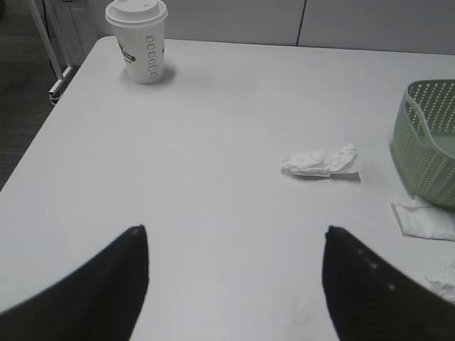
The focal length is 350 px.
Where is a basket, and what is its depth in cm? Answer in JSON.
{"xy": [416, 141], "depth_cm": 41.3}
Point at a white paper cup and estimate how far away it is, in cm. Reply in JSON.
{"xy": [136, 20], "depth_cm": 48.9}
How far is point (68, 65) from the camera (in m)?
1.38
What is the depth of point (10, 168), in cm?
126.2
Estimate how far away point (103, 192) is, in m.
0.43
